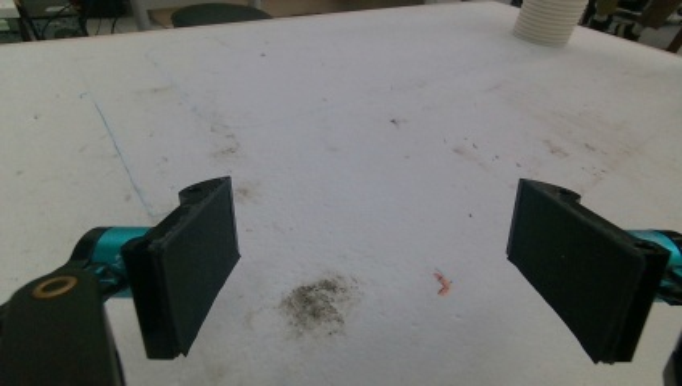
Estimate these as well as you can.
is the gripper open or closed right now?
It's open, with a wide gap between the jaws.
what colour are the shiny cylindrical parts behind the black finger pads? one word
Teal
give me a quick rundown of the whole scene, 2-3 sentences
The view looks across a scuffed white tabletop with dark smudges, a thin blue line on the left and a small reddish mark near the front. A ribbed white stack or cylinder stands at the far right, partly cut off by the top of the frame. Parts of a room are visible beyond the far edge.
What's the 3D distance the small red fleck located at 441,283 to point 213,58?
283mm.
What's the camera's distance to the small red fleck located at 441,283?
152mm.
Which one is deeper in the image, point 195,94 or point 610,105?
Point 610,105.
